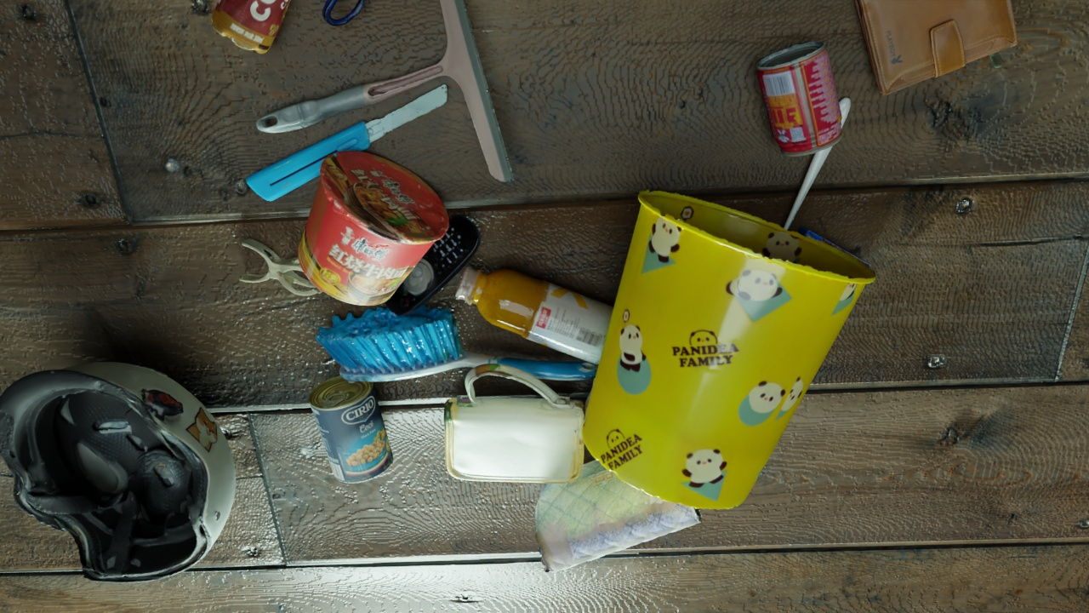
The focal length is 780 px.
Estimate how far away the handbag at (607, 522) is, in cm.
93.5
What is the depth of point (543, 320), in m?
0.83
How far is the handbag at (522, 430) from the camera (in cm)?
90.9
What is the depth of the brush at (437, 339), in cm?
88.9
